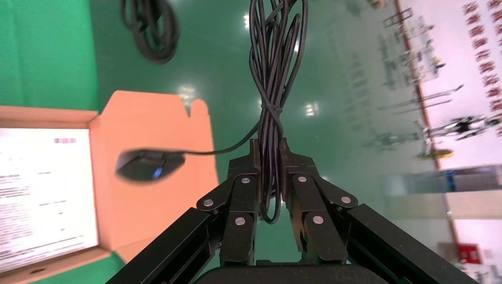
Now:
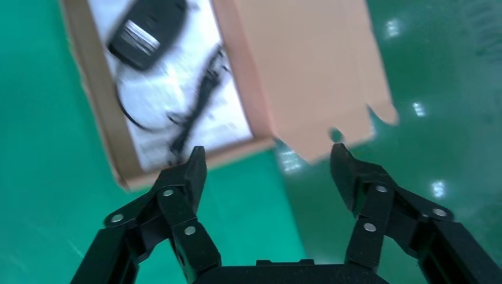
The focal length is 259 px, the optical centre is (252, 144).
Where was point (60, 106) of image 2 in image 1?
out of view
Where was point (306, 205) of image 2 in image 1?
out of view
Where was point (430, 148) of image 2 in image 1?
[264, 240]
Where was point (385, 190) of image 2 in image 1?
on the gripper
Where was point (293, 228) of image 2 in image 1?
out of view
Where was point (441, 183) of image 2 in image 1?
hidden
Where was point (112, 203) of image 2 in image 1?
out of view
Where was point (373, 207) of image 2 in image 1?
on the gripper
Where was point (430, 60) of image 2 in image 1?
hidden
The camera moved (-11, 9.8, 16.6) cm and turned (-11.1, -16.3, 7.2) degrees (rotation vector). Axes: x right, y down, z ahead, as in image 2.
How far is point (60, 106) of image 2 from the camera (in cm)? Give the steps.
In image 1: out of view, so can't triangulate
Estimated depth ~ 25.6 cm
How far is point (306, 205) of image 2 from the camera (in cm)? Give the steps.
In image 1: out of view, so can't triangulate
Estimated depth ~ 39.4 cm
